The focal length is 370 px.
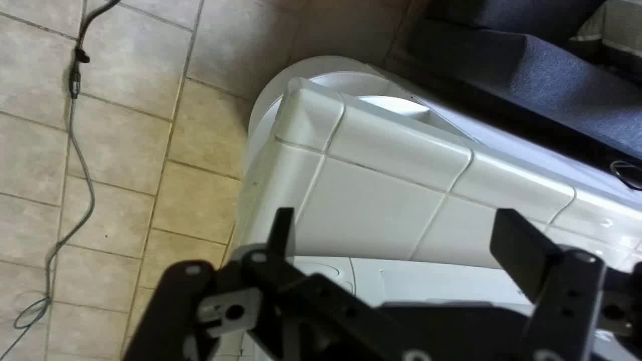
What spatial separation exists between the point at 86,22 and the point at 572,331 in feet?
4.212

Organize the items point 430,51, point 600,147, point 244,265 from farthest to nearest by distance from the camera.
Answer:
point 430,51
point 600,147
point 244,265

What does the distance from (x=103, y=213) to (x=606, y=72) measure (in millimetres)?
1478

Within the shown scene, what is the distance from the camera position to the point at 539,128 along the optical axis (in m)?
0.858

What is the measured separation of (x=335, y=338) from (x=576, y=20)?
1036 mm

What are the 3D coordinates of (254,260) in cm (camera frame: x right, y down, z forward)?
(-2.1, 2.4, 11.3)

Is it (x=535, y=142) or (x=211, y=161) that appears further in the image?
(x=211, y=161)

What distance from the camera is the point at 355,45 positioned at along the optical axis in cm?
114.6

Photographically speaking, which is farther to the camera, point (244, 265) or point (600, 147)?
point (600, 147)

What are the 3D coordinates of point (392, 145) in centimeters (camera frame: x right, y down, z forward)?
(7.2, -3.8, 38.2)

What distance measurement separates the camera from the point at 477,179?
41.5 centimetres

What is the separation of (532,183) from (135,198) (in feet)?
4.096

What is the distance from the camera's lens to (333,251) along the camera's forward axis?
43.8cm

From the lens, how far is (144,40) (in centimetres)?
106.8

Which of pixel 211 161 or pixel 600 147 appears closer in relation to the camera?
pixel 600 147

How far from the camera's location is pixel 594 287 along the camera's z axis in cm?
9.4

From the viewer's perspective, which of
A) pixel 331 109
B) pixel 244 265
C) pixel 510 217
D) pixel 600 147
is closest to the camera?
pixel 244 265

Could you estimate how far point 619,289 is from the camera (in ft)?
0.361

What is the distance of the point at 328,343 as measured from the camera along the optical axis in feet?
0.269

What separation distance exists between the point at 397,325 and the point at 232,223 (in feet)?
4.507

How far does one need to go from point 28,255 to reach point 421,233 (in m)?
1.507

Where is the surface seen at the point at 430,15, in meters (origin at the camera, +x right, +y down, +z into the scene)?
(0.307, -0.479, 1.059)

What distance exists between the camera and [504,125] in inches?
34.44
